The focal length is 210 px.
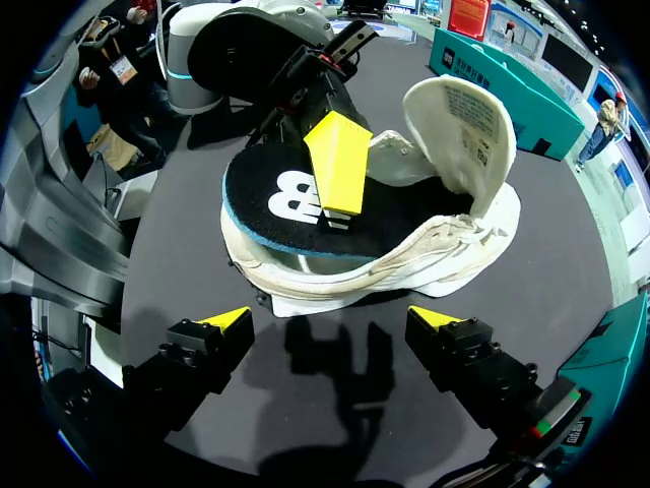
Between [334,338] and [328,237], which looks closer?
[328,237]

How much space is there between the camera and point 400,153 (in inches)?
5.27

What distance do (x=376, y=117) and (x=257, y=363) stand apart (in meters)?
0.371

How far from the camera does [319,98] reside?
0.093 meters

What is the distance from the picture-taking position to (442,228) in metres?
0.104

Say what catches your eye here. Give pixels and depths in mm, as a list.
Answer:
- shoe (447, 245): 115 mm

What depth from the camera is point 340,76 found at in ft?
0.352

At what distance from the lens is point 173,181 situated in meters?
0.279

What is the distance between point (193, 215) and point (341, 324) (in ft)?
0.749

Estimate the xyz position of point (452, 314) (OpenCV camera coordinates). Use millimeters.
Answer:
(122, 81, 178)

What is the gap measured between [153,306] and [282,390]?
0.619 feet

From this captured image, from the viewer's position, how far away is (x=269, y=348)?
176 millimetres

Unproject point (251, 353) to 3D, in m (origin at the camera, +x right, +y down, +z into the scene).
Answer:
(-0.075, 0.114, 0.173)

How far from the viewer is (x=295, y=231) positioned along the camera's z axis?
8.5 centimetres

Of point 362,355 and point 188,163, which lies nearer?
point 362,355

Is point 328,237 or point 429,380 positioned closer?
point 328,237

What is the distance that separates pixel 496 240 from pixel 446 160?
0.308ft

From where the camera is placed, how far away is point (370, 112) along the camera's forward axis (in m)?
0.317
